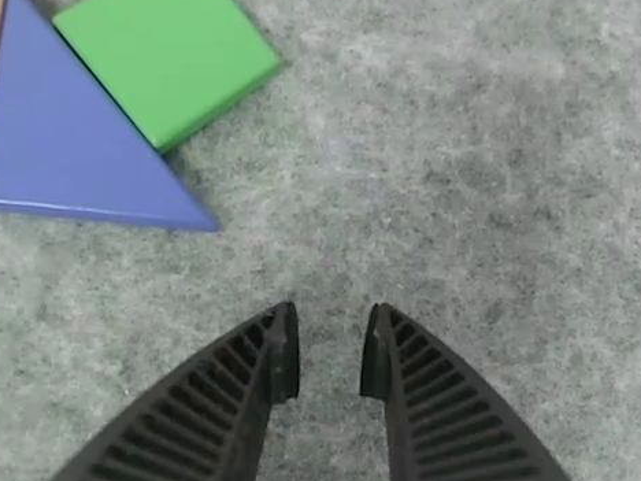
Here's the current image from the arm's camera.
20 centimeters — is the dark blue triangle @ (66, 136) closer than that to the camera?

yep

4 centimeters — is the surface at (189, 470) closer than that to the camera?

nope

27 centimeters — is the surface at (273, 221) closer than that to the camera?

yep

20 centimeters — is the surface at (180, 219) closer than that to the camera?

yep

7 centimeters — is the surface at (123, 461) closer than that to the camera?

nope

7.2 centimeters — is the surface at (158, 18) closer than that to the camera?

nope

